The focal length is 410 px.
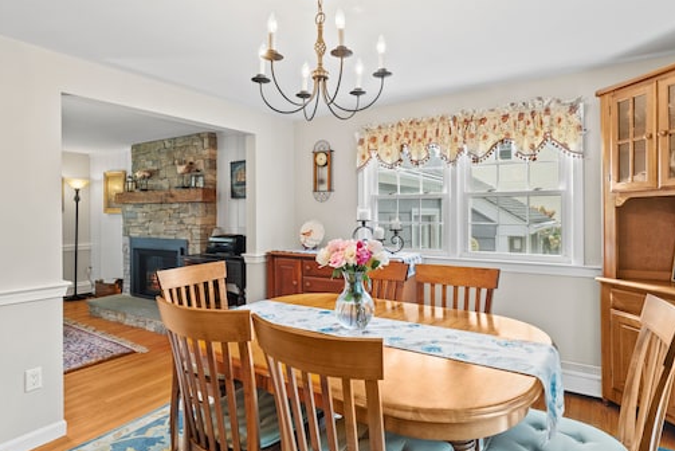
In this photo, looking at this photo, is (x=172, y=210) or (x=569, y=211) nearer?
(x=569, y=211)

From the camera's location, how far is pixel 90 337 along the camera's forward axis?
15.0ft

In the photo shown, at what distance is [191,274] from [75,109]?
9.22 ft

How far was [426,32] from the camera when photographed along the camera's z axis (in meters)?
2.28

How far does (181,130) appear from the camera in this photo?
511 centimetres

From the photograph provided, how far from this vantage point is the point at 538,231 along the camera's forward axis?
3251 mm

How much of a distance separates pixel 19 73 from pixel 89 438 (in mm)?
2198

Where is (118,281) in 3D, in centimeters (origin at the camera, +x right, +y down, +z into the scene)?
(-323, 82, 631)

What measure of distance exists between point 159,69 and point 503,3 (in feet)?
7.53

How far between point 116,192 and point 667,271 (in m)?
6.93

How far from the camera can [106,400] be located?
3.10 m

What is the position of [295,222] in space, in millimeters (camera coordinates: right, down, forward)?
(-449, -43, 4569)

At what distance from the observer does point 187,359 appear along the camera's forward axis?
62.2 inches

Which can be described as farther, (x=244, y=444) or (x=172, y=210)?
(x=172, y=210)

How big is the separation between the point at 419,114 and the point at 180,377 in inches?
116

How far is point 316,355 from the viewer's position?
1080mm

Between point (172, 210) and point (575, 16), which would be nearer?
point (575, 16)

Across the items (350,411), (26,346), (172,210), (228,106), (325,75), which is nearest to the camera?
(350,411)

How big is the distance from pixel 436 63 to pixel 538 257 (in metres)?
1.72

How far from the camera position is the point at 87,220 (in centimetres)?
692

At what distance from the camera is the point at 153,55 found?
2.67 m

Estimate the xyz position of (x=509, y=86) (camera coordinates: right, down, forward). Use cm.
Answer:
(140, -113, 322)

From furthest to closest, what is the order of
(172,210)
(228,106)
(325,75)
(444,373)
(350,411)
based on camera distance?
(172,210)
(228,106)
(325,75)
(444,373)
(350,411)
